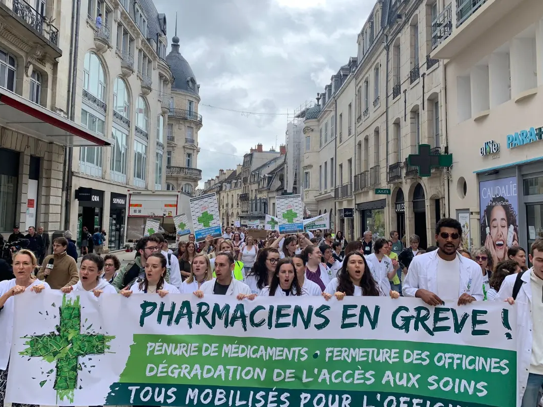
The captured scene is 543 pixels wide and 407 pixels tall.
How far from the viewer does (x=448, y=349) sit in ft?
12.3

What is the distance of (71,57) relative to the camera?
18.1 metres

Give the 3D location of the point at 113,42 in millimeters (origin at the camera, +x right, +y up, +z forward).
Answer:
(-8889, 9017, 23249)

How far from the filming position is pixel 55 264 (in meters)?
5.94

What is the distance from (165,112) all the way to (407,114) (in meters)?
22.3

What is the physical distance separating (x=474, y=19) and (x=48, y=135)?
14.6m

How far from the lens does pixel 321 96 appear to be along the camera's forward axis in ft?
132

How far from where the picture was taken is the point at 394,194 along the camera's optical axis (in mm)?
18853

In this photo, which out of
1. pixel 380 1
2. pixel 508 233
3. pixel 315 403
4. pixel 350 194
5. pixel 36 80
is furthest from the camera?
pixel 350 194

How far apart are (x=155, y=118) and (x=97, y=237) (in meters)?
13.9

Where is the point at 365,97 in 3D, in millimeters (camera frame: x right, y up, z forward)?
(5525, 6224, 24182)

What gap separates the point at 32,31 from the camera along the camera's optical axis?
46.2 feet

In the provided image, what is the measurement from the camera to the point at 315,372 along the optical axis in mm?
3747

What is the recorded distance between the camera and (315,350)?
12.6ft

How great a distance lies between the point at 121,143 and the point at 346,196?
14624 millimetres

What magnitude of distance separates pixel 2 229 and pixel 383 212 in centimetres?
1596

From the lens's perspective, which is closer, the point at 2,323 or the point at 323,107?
the point at 2,323

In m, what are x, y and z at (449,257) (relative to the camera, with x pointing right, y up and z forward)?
(1.63, -0.49, 3.76)

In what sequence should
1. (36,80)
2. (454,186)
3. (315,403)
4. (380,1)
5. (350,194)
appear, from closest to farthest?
(315,403)
(454,186)
(36,80)
(380,1)
(350,194)

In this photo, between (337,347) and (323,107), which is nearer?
(337,347)

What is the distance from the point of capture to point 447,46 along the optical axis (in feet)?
42.2

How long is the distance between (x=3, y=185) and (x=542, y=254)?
1623 cm

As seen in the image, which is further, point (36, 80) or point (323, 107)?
point (323, 107)
